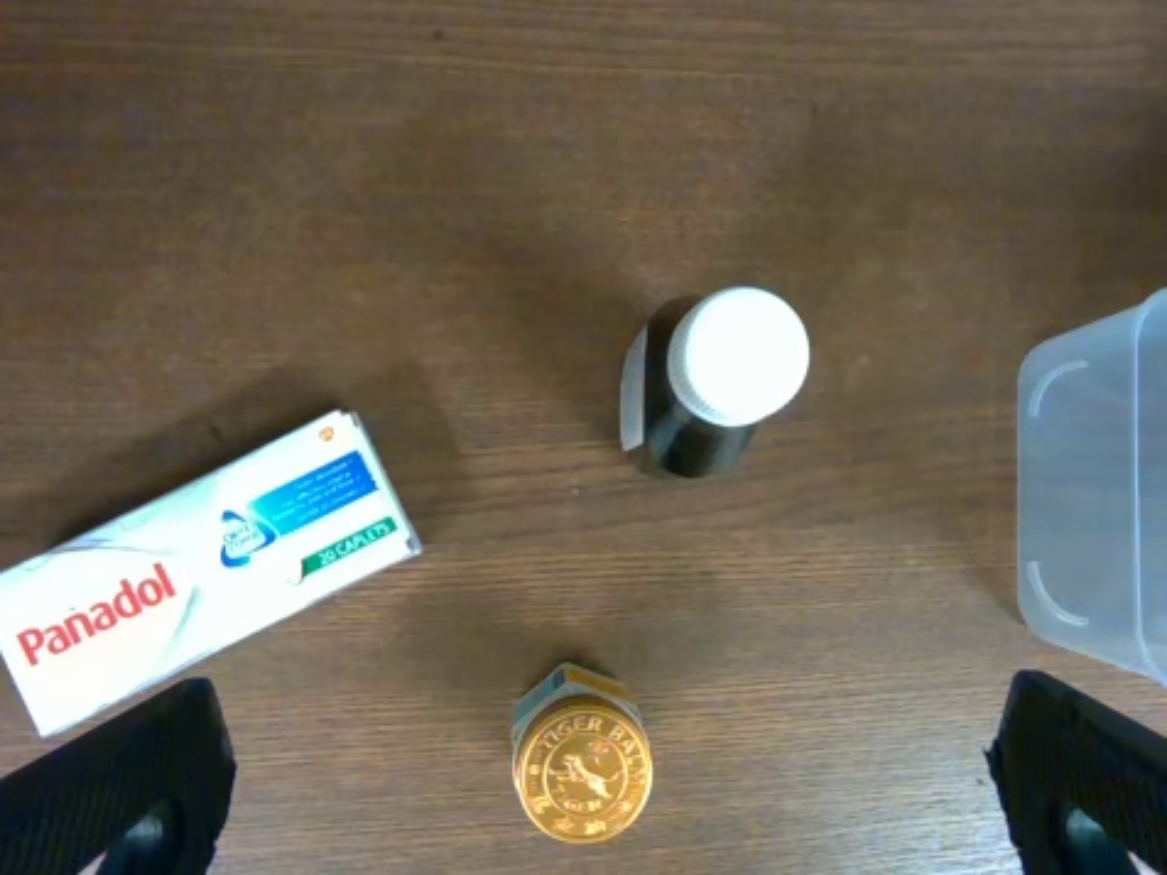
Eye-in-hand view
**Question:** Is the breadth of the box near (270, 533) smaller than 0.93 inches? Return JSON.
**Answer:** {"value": false}

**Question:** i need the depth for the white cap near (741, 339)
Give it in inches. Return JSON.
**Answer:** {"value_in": 7.0}

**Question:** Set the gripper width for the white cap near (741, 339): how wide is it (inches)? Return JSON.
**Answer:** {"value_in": 1.3}

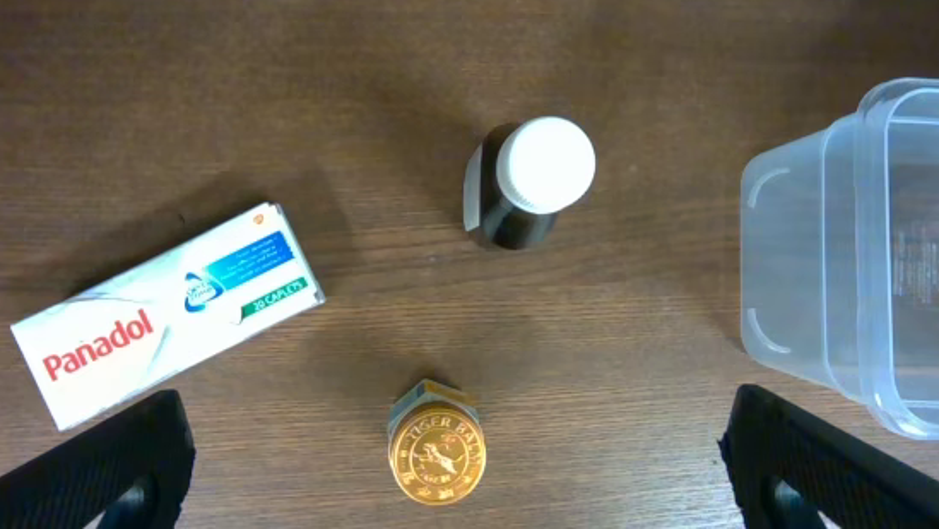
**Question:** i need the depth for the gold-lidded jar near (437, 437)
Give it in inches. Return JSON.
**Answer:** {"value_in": 8.9}

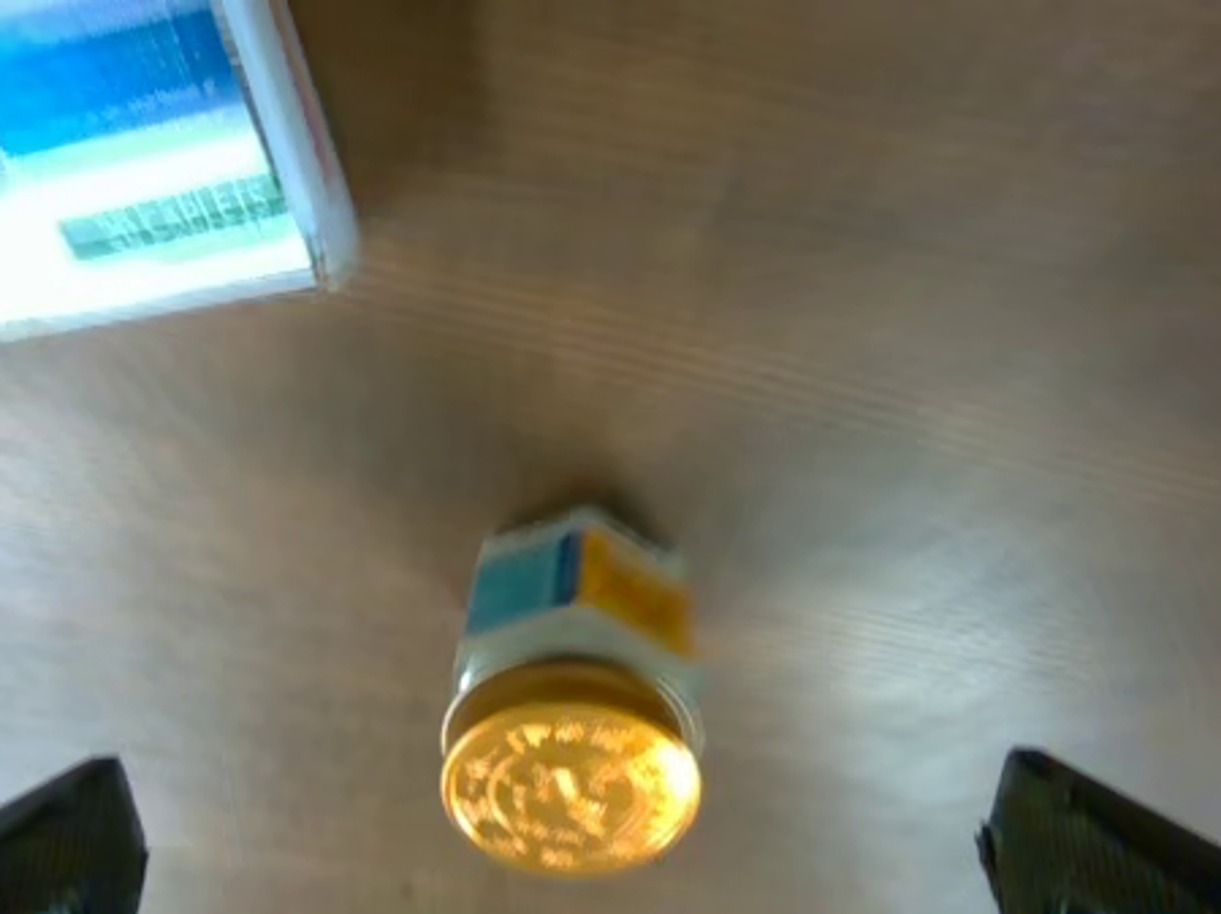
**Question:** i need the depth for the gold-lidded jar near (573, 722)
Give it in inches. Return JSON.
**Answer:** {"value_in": 5.0}

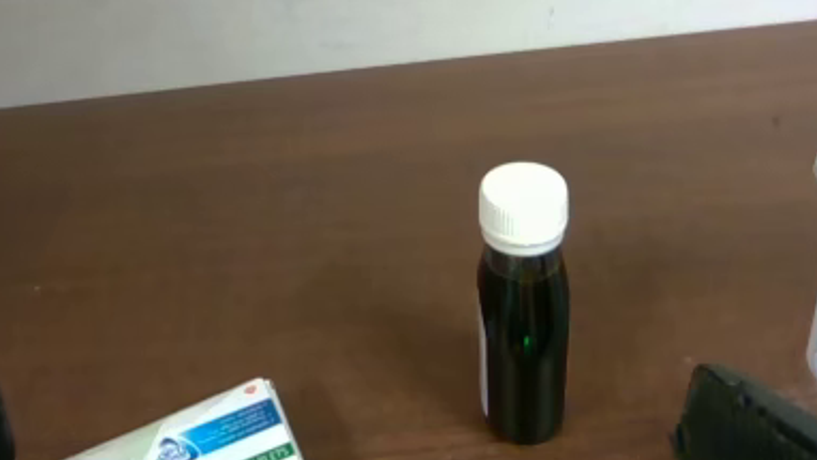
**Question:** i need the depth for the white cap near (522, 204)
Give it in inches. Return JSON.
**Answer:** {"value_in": 9.2}

